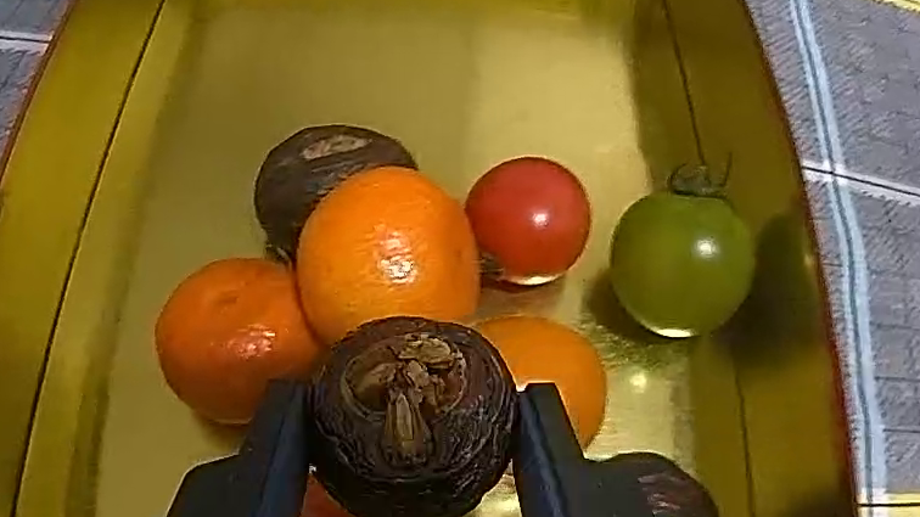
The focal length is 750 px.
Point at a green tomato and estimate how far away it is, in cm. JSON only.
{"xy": [684, 247], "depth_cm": 16.3}
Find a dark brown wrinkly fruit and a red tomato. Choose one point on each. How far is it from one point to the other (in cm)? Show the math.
Dark brown wrinkly fruit: pixel (414, 395), depth ≈ 10.5 cm
Red tomato: pixel (528, 209), depth ≈ 17.3 cm
Gap in the image plane ≈ 3.8 cm
Depth gap = 17.3 - 10.5 = 6.8 cm
Straight-line distance = √(gap in the image plane² + depth gap²) = √(3.8² + 6.8²) = 7.8 cm
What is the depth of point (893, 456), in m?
0.166
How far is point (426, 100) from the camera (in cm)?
22.4
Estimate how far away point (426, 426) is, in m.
0.104
